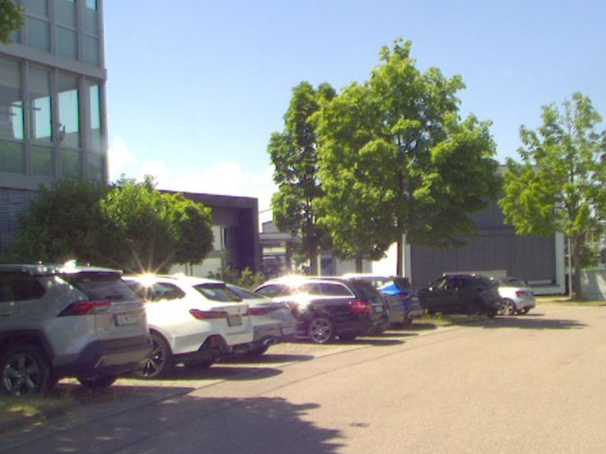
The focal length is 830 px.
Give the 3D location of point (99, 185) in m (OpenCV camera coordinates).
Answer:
(-5.49, -1.07, 22.42)

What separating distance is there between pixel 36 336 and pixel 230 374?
3326 millimetres

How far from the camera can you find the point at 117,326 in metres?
10.1

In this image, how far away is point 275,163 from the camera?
32243 millimetres

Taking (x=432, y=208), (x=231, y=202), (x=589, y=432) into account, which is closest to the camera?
(x=589, y=432)

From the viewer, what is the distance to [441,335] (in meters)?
21.6

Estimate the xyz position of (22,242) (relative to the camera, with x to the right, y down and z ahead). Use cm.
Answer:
(-673, 37, 1981)

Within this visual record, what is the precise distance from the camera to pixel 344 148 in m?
27.3

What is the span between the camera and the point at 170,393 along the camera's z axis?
1048 cm

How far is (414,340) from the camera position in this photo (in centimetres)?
2011

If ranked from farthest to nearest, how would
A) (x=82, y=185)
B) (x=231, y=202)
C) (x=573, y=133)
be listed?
(x=231, y=202) → (x=573, y=133) → (x=82, y=185)

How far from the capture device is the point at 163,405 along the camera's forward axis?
967 centimetres

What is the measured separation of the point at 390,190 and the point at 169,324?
14.6m

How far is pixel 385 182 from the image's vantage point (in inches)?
1022

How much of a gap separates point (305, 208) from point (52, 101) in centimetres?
1011

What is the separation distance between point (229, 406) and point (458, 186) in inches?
676

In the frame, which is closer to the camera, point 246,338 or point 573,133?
point 246,338

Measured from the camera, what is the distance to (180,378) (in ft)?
40.3

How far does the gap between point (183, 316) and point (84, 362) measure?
2.62 metres

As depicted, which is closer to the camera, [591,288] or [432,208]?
[432,208]

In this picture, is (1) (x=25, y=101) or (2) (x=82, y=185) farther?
(1) (x=25, y=101)

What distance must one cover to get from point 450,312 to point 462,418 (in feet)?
68.8

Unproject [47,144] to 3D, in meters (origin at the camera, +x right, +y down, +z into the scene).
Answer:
(-7.62, -2.36, 24.75)
